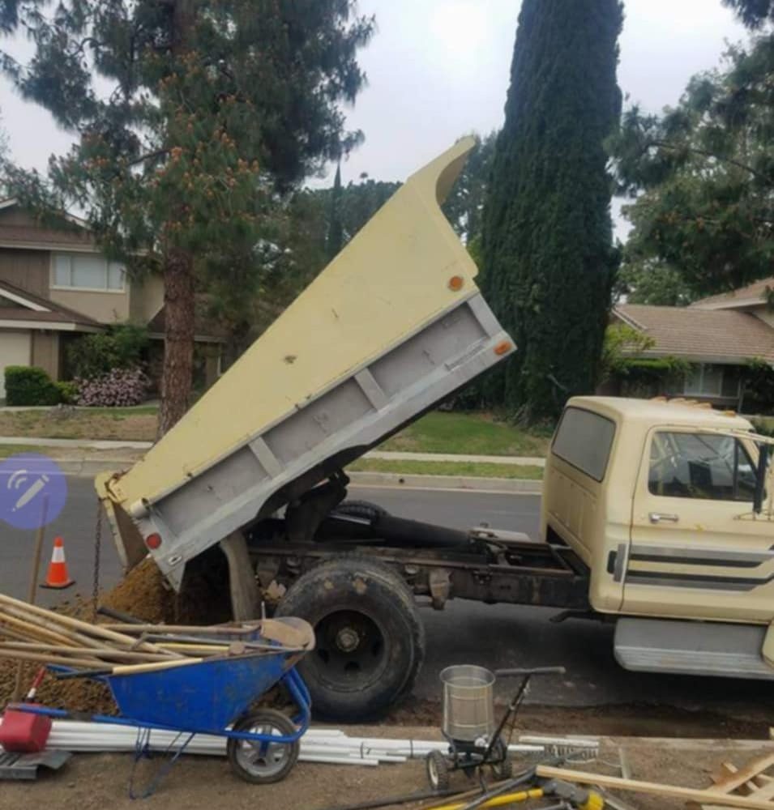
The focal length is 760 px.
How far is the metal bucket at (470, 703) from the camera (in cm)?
349.8
